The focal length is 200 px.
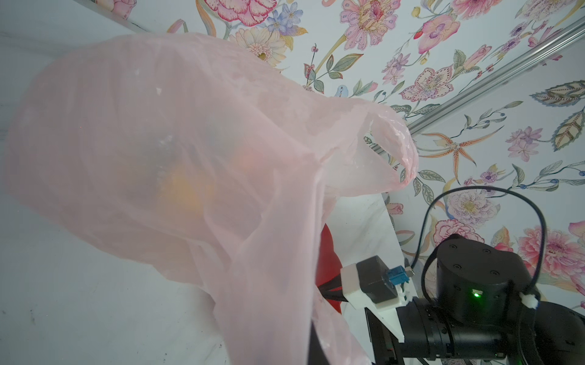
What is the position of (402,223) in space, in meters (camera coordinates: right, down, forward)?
(0.448, 0.170, 0.812)

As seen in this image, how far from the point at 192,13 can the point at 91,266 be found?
0.445 meters

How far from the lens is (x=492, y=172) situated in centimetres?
64.6

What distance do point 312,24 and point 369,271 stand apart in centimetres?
50.2

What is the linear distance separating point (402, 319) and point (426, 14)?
24.47 inches

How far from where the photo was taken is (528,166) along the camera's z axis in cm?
59.1

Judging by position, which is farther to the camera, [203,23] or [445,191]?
[445,191]

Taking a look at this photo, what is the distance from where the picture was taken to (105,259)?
8.97 inches

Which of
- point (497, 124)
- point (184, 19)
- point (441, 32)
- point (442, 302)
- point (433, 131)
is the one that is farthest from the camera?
point (433, 131)

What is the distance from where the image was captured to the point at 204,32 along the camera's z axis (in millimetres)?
439

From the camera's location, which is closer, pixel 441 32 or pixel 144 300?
pixel 144 300

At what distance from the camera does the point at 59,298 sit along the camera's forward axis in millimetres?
197

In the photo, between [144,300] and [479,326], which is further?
[144,300]

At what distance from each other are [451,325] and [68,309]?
1.232 ft

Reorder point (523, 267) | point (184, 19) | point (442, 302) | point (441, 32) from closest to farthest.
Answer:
point (523, 267), point (442, 302), point (184, 19), point (441, 32)

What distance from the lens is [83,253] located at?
21.9 cm

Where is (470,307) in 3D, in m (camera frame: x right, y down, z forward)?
(0.166, 0.112, 0.187)

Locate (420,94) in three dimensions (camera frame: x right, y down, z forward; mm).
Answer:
(454, -273, 713)

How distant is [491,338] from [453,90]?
774 mm

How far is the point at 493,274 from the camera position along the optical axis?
0.591 feet

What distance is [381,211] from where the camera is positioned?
74.3cm

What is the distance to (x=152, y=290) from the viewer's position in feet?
0.795

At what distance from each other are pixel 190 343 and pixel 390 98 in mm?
799
